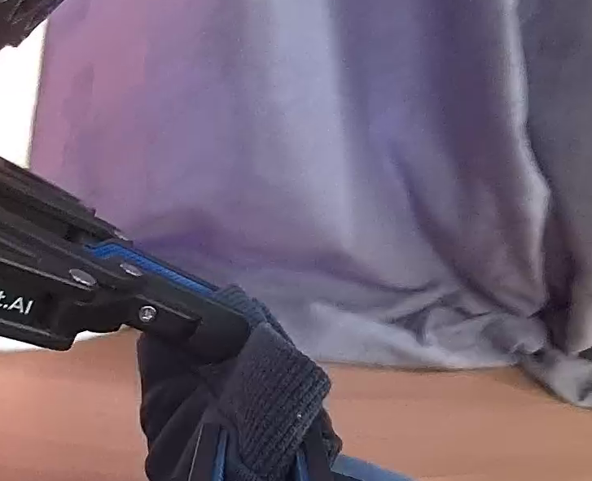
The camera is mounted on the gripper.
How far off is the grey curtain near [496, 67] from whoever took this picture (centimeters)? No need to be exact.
34 cm.
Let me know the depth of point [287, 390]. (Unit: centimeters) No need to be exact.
11 cm.
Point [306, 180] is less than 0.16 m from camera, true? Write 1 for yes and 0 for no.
0
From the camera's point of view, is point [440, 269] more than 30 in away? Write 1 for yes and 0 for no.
0
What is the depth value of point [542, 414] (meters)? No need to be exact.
0.44 m.
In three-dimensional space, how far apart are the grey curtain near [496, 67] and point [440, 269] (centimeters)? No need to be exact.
22 cm.
